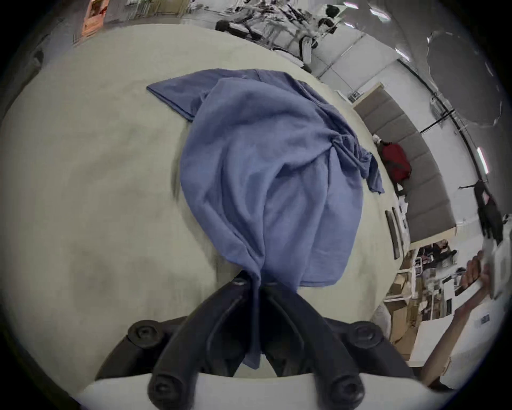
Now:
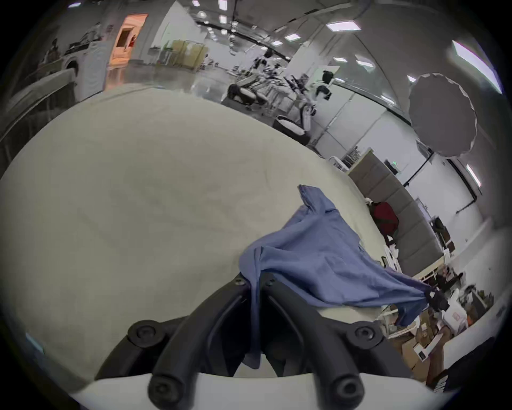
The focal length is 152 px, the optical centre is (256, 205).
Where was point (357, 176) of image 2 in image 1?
[364, 110]
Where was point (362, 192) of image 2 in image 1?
[369, 128]
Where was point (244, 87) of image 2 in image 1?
[234, 22]
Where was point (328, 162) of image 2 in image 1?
[329, 88]
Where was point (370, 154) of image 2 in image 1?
[380, 89]
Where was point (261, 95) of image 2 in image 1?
[255, 31]
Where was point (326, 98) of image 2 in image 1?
[330, 31]
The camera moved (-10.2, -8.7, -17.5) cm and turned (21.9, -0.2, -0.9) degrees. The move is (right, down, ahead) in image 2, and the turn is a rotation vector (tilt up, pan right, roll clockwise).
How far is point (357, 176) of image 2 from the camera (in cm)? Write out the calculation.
In image 1: (364, 110)
Lens distortion: too large to triangulate
Depth ≈ 124.1 cm
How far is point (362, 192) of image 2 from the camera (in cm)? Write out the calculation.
In image 1: (369, 128)
Lens distortion: too large to triangulate
Depth ≈ 116.3 cm
